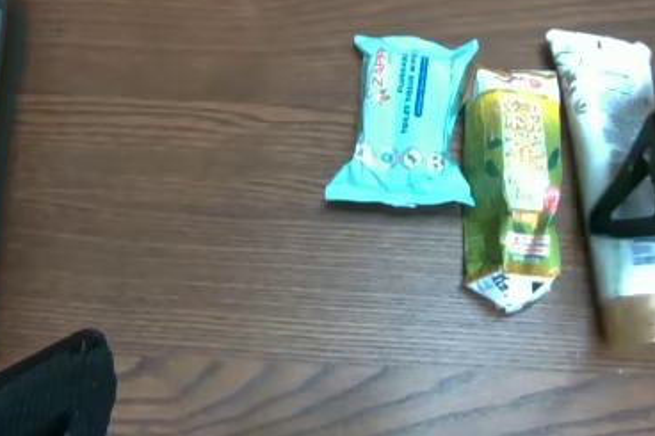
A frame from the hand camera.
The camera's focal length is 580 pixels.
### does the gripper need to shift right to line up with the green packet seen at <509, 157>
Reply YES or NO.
YES

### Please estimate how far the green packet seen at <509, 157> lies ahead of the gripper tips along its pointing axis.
220 mm

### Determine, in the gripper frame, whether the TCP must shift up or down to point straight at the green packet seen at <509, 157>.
down

